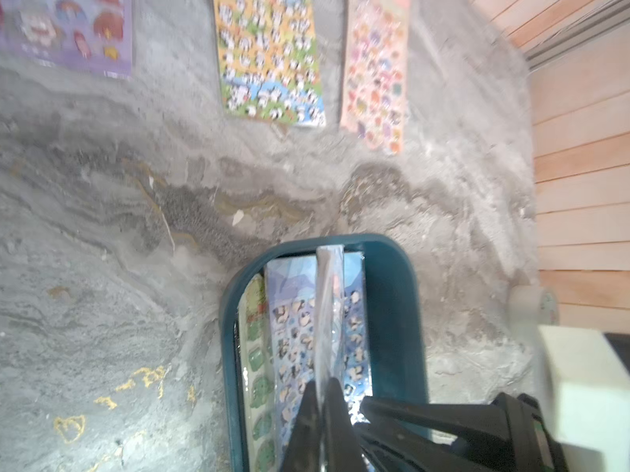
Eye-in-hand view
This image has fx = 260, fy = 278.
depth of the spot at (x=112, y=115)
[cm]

17.6 cm.

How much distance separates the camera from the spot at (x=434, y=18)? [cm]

37.3 cm.

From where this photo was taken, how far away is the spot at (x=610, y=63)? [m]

0.487 m.

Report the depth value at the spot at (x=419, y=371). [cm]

22.3 cm.

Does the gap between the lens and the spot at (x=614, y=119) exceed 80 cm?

No.

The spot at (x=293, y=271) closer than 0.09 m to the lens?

No.

